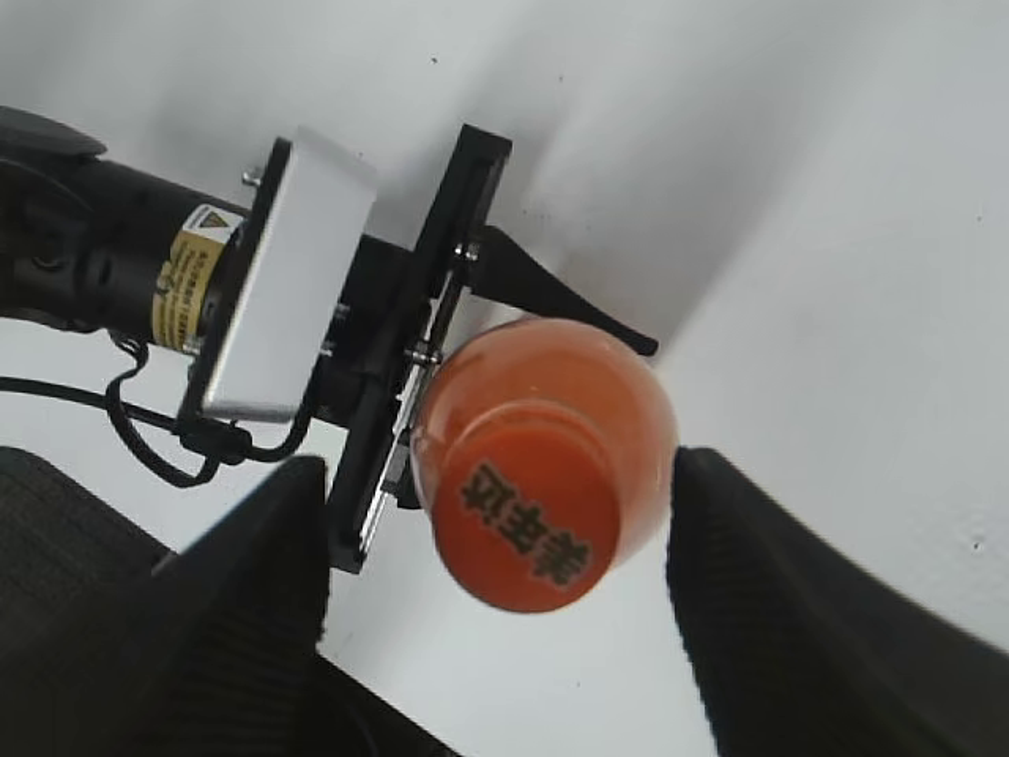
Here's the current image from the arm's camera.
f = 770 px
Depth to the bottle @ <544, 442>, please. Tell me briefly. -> The distance from the camera to the bottle @ <544, 442> is 11.7 centimetres.
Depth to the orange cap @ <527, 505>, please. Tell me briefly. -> The distance from the camera to the orange cap @ <527, 505> is 11.6 centimetres.
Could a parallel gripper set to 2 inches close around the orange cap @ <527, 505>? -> Yes
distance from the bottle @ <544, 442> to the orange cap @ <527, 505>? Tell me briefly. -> Going straight from the bottle @ <544, 442> to the orange cap @ <527, 505> covers 1.0 centimetres.
